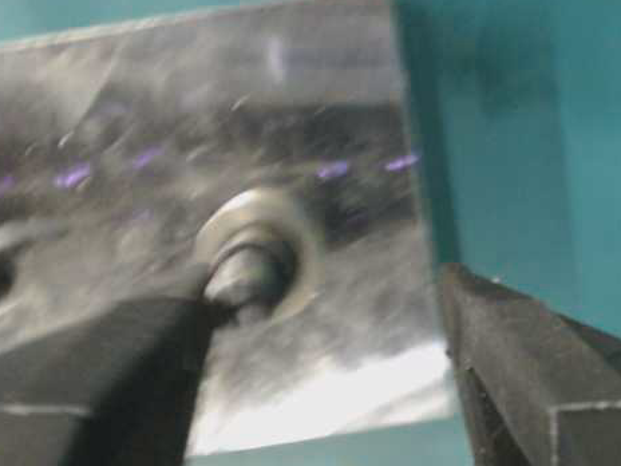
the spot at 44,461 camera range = 81 millimetres.
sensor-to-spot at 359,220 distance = 190 millimetres.
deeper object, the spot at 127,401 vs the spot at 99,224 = The spot at 99,224.
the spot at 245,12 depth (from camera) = 182 millimetres.
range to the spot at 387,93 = 184 millimetres.
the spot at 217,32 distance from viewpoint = 183 millimetres.
